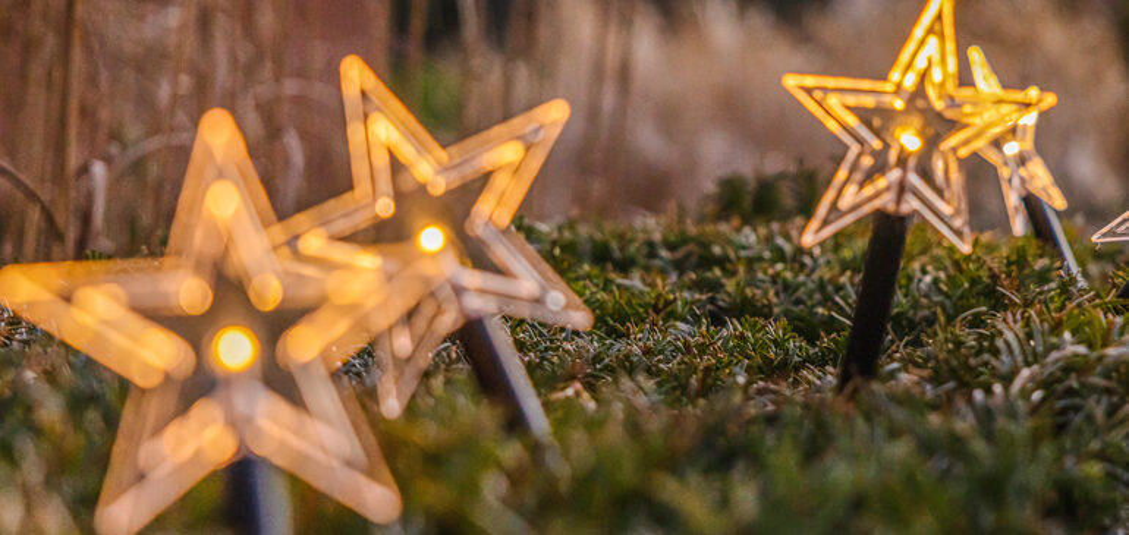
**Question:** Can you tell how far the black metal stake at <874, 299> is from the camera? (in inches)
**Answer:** Approximately 23.4in.

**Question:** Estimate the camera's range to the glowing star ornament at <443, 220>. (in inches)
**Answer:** Approximately 21.0in.

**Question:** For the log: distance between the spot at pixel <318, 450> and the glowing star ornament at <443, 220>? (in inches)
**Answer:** Approximately 4.2in.

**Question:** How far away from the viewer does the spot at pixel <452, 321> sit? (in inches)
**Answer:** Approximately 20.8in.

